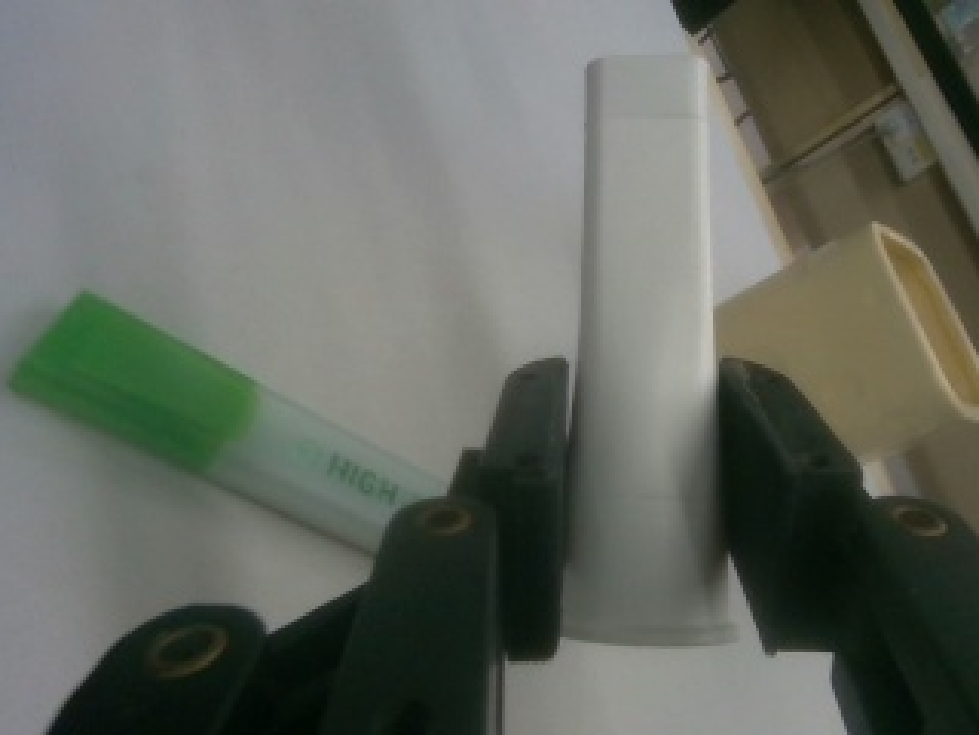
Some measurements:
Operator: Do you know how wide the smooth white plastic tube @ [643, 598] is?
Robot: 0.016 m
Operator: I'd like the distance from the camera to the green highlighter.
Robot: 0.134 m
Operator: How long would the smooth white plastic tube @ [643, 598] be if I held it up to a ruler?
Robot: 0.076 m
